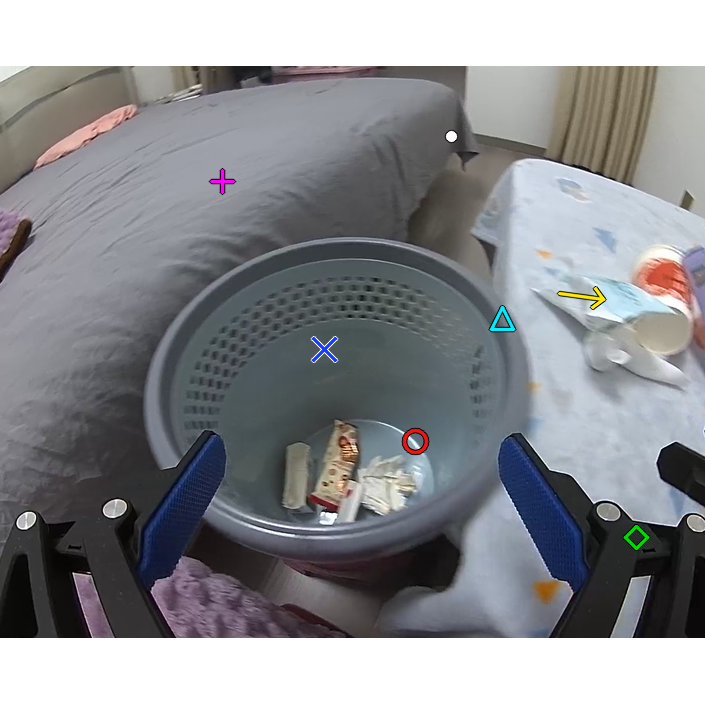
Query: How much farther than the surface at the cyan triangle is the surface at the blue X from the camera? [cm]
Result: My estimate is 16.2 centimeters.
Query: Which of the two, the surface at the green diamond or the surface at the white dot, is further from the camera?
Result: The more distant is the surface at the white dot.
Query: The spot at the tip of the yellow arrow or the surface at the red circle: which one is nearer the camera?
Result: The spot at the tip of the yellow arrow is closer.
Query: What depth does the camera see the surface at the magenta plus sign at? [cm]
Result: Estimated at 42.6 centimeters.
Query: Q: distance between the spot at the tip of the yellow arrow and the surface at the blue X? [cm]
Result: Somewhere around 28.5 centimeters.
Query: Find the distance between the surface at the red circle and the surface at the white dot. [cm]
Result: It's about 107.4 centimeters.
